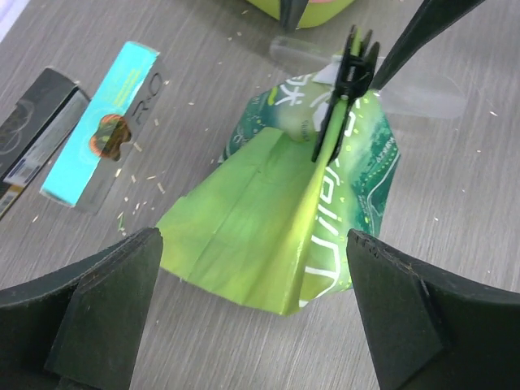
In a horizontally flipped, selfie-style version of this photo, is the black clip on the right or left?
(A) left
(B) right

(A)

The teal box at (101,134) would fall on which page of a book spread, right or left, if the image is printed as-is?
(A) left
(B) right

(A)

